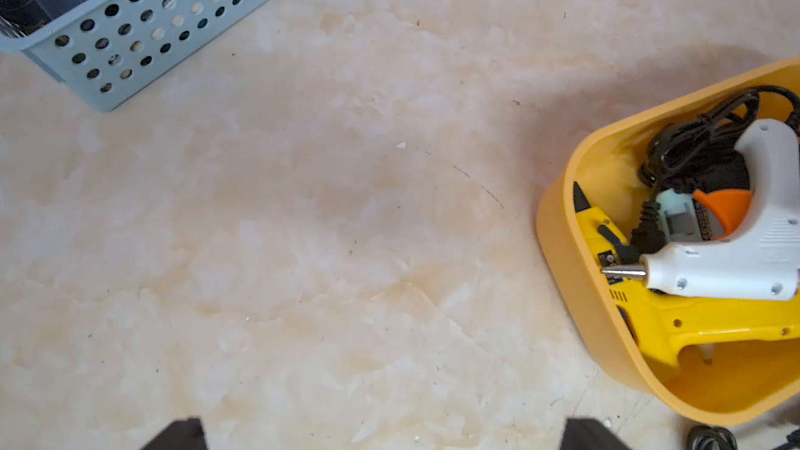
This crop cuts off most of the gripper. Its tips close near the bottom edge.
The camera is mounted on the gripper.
Counting only the direction the gripper points, the yellow glue gun near (x=671, y=323) is ahead of the jaw tips by 0.127 m.
Centering the tool tip on the yellow glue gun near (x=671, y=323) calls for a sideways translation of 0.171 m right.
Measured left/right from the fingertips, the white glue gun near (x=752, y=264) sits 0.204 m right.
